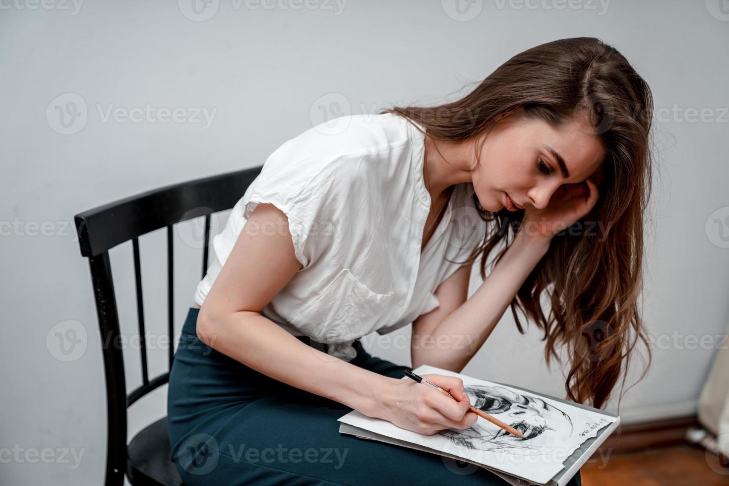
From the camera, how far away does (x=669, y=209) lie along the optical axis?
5.86ft

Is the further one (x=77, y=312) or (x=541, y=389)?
(x=541, y=389)

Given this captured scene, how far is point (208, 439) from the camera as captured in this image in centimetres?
88

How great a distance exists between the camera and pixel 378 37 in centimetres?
140

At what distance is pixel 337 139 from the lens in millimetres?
873

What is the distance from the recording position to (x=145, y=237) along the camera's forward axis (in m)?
1.32

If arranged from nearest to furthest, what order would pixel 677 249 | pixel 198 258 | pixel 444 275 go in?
pixel 444 275
pixel 198 258
pixel 677 249

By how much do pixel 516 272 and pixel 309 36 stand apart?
2.21ft

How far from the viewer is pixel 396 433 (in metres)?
0.79

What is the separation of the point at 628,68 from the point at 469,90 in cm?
65

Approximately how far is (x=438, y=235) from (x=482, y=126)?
0.84 ft

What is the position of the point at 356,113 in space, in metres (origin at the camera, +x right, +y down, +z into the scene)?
(-0.02, -0.30, 1.44)

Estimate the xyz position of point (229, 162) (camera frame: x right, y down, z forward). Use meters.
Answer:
(-0.29, -0.18, 1.34)

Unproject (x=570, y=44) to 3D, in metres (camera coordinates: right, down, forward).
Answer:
(0.31, -0.29, 0.91)

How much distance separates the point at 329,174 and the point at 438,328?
0.42 m

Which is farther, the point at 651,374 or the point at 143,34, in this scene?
the point at 651,374

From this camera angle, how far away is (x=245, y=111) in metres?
1.32

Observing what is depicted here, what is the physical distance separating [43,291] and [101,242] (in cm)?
50

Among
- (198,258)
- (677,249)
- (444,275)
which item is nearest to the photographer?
(444,275)

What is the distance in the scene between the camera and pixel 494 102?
3.02 ft

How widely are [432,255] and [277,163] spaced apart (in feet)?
1.29

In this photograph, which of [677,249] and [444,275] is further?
[677,249]

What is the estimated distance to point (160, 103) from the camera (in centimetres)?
125
